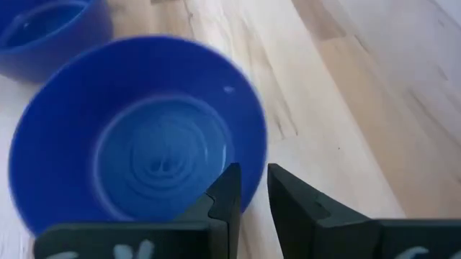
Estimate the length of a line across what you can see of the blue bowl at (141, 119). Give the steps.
Physical span: about 12.3 cm
Opposite edges: (12, 143), (264, 117)
Span in pixels = sqrt((264 - 12)^2 + (143 - 117)^2) = 253 px
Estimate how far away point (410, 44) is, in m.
0.197
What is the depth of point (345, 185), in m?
0.148
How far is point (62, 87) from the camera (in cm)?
12.5
